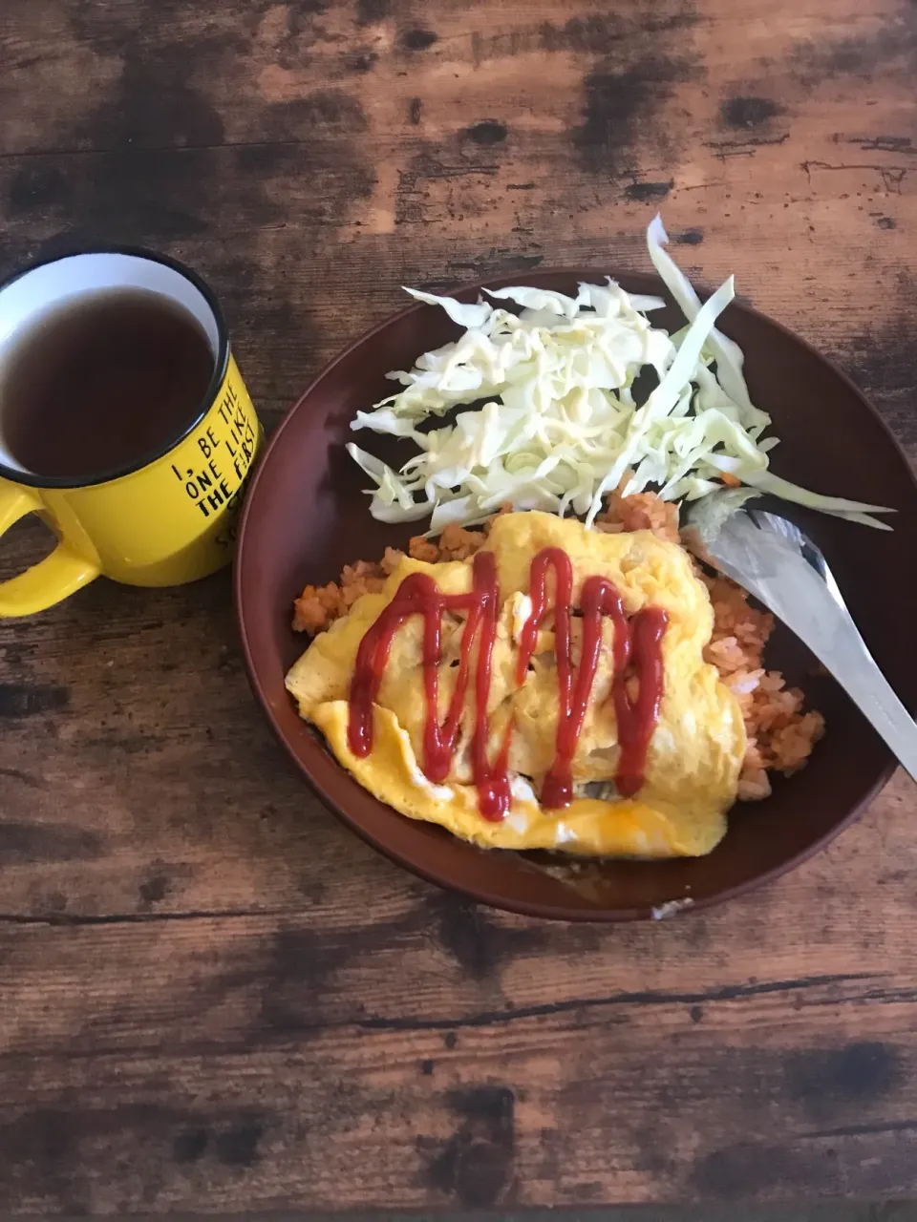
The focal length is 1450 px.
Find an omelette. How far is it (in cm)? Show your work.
Location: (536, 694)
Opposite edges: (301, 658), (741, 727)
Span in the image = √((741 − 301)² + (727 − 658)²) = 445 px
Actual span ≈ 15.4 cm
Depth = focal length × actual span / span in the image = 1450 × 15.4 / 445 = 50.2 cm
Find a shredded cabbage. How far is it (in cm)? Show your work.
Location: (575, 407)
Opposite edges: (351, 426), (886, 510)
Span in the image = √((886 − 351)² + (510 − 426)²) = 542 px
Actual span ≈ 20.4 cm
Depth = focal length × actual span / span in the image = 1450 × 20.4 / 542 = 54.6 cm
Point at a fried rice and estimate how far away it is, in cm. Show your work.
Location: (723, 650)
Opposite edges: (345, 566), (818, 712)
Span in the image = √((818 − 345)² + (712 − 566)²) = 495 px
Actual span ≈ 17.7 cm
Depth = focal length × actual span / span in the image = 1450 × 17.7 / 495 = 51.8 cm
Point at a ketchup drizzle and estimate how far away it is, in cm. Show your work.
Location: (570, 677)
Opposite edges: (354, 672), (660, 677)
Span in the image = √((660 − 354)² + (677 − 672)²) = 306 px
Actual span ≈ 10.5 cm
Depth = focal length × actual span / span in the image = 1450 × 10.5 / 306 = 49.8 cm
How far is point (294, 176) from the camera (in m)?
0.61
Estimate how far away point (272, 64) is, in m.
0.63
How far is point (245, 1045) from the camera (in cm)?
49.5
